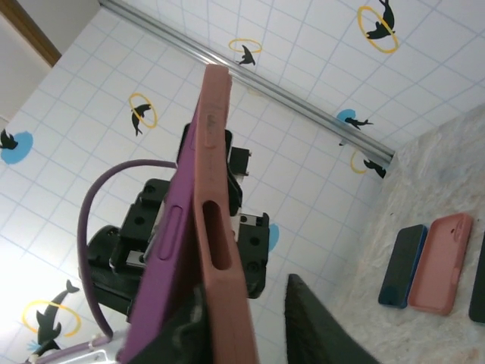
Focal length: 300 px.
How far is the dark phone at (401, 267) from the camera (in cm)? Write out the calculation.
True span ≈ 14.6 cm
Edge pixels: (391, 306), (413, 226)
Span in the image = √((413 - 391)² + (306 - 226)²) = 83 px
Depth = focal length × true span / span in the image = 300 × 14.6 / 83 = 52.8 cm
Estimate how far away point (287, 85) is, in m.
0.819
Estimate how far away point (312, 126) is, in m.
0.863
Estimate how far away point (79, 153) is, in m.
0.779
